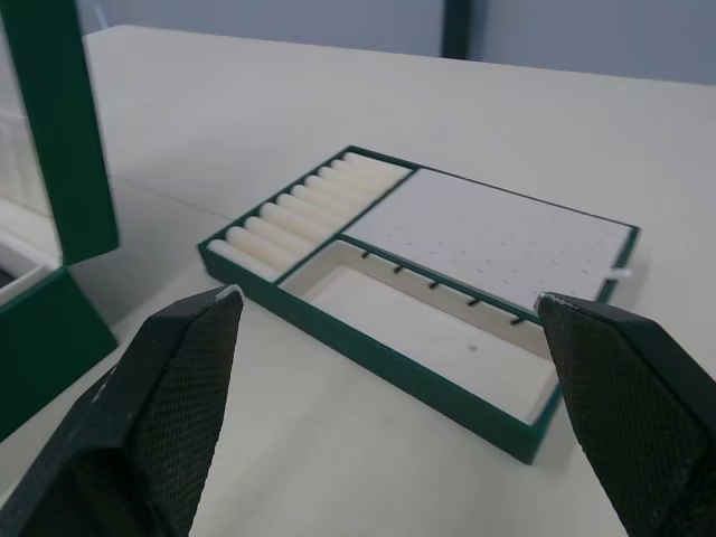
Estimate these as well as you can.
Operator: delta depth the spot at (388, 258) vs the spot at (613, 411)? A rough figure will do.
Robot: approx. 7in
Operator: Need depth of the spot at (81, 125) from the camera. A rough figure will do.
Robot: approx. 7in
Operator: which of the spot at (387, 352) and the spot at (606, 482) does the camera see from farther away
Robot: the spot at (387, 352)
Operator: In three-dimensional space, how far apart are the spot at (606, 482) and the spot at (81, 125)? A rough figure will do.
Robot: approx. 8in
